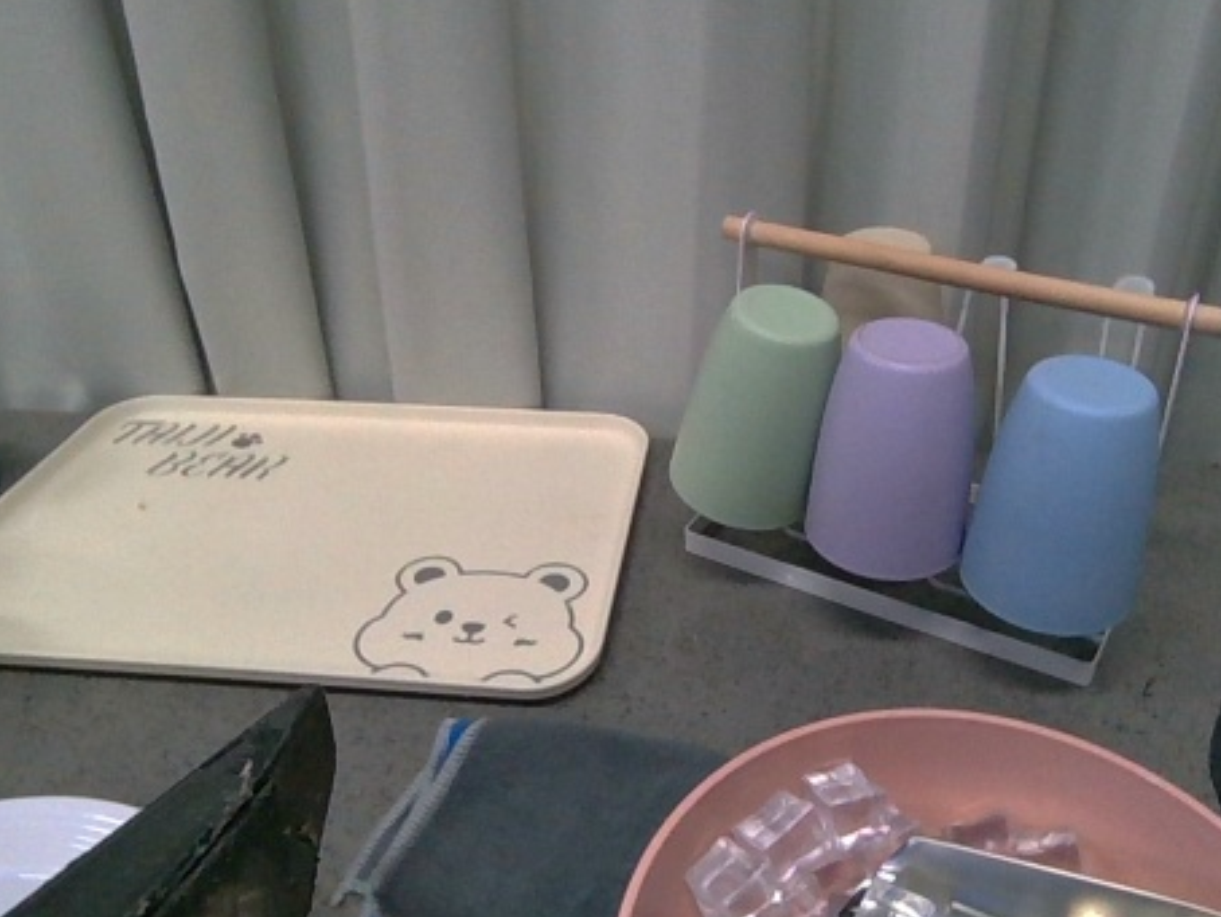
1. I'm curious how wide the purple cup seen at x=891, y=474 is. In centimetres, please.
Approx. 7.0 centimetres.
2. What does the purple cup seen at x=891, y=474 measure lengthwise? In centimetres, please.
Approx. 12.2 centimetres.
3. Depth reading at the purple cup seen at x=891, y=474? In centimetres, please.
Approx. 47.9 centimetres.
